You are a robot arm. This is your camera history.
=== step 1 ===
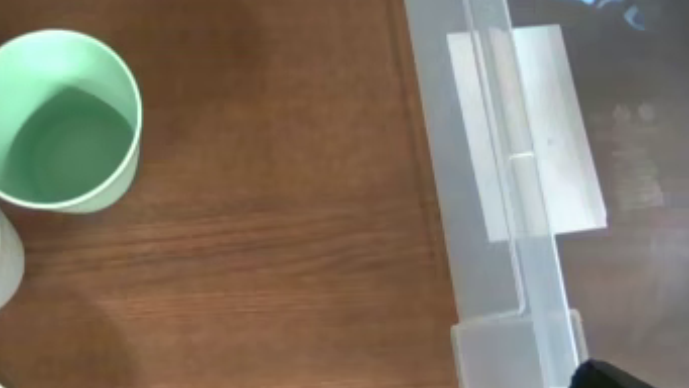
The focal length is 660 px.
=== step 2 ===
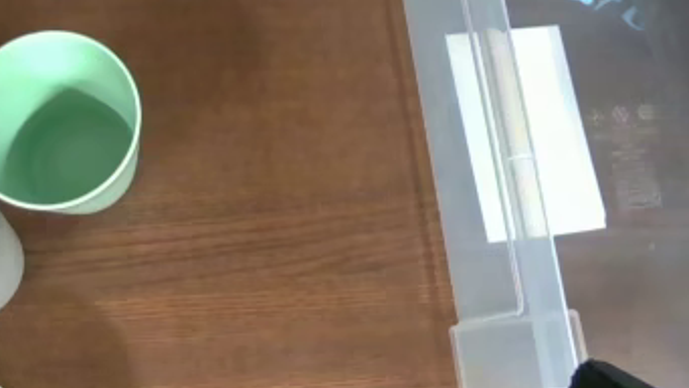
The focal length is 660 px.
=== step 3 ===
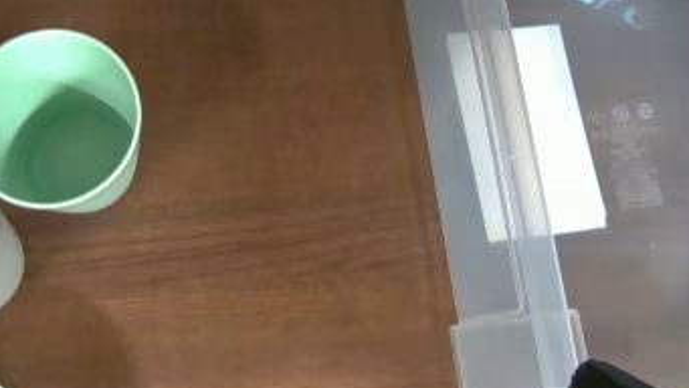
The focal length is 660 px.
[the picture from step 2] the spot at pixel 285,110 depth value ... 37.3cm
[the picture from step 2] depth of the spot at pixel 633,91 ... 41.9cm
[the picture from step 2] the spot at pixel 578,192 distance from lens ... 39.6cm
